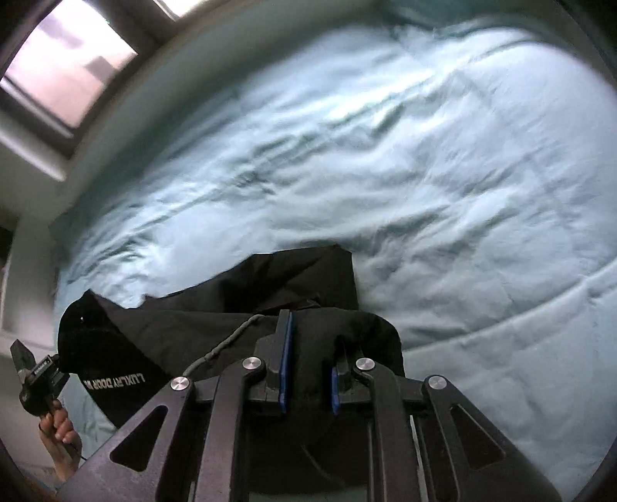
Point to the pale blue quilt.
x=424, y=173

